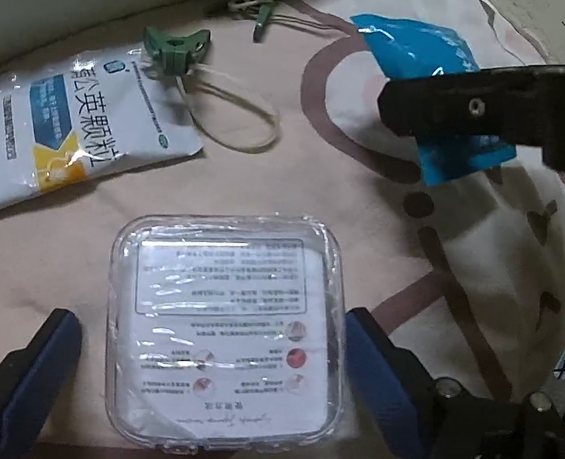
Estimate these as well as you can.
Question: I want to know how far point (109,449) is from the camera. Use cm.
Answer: Estimated at 9.2 cm.

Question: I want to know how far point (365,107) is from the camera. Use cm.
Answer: Estimated at 16.3 cm.

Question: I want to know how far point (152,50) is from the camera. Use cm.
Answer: Estimated at 12.2 cm.

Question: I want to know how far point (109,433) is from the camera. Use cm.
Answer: Estimated at 9.4 cm.

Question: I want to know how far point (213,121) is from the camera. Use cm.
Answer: Estimated at 13.8 cm.

